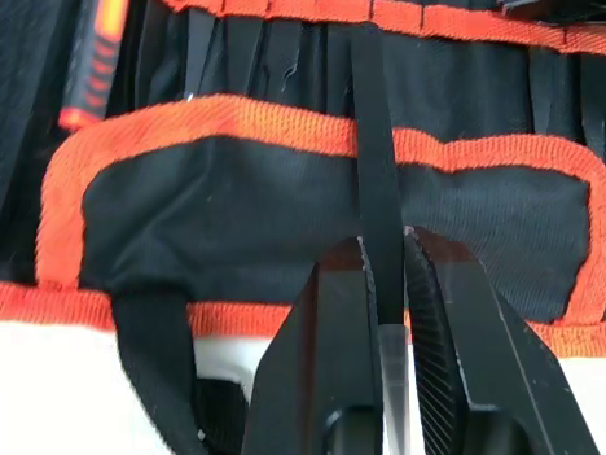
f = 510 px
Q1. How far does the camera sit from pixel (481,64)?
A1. It's roughly 150 millimeters from the lens.

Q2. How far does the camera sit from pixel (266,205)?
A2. It's roughly 132 millimeters from the lens.

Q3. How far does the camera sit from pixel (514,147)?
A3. It's roughly 140 millimeters from the lens.

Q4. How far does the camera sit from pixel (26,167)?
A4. It's roughly 135 millimeters from the lens.

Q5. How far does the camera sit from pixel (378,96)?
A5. It's roughly 130 millimeters from the lens.

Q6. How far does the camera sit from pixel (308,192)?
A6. It's roughly 132 millimeters from the lens.

